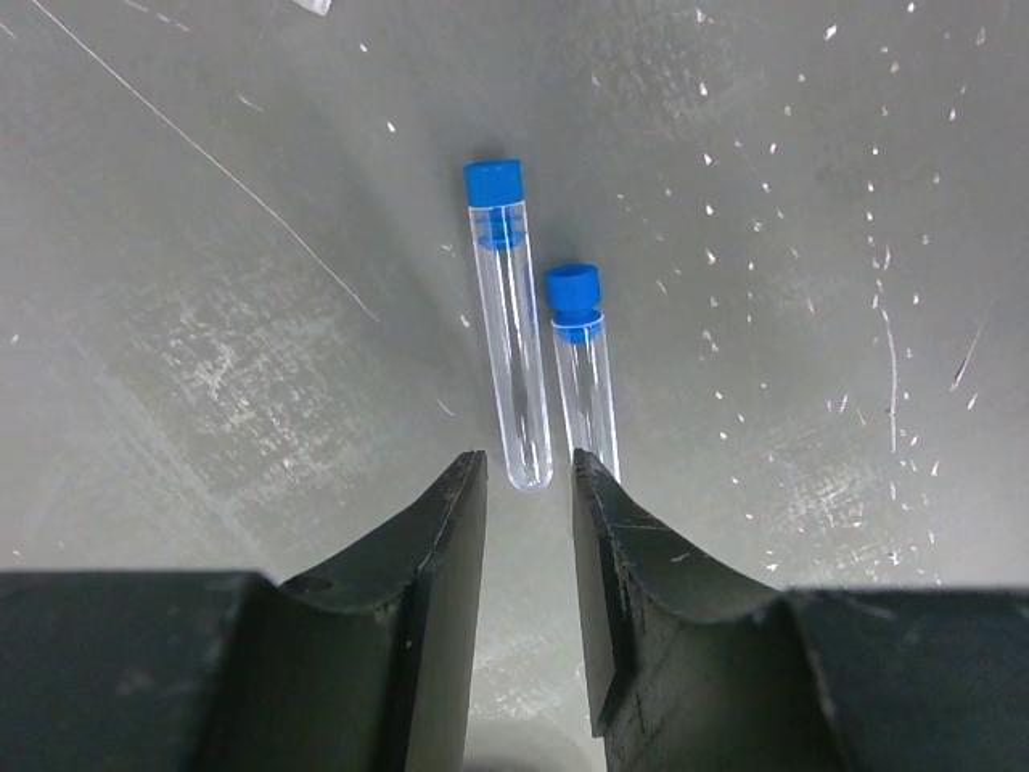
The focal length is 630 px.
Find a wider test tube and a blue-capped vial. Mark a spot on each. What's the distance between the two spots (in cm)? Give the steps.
Wider test tube: pixel (505, 288), depth ≈ 15.6 cm
Blue-capped vial: pixel (573, 285), depth ≈ 14.7 cm
Difference across the image ≈ 1.6 cm
Depth difference = 15.6 − 14.7 = 0.9 cm
Distance = √(difference across the image² + depth difference²) = √(1.6² + 0.9²) = 1.8 cm
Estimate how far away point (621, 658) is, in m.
0.067
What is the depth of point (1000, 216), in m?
0.161
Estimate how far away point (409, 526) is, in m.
0.098
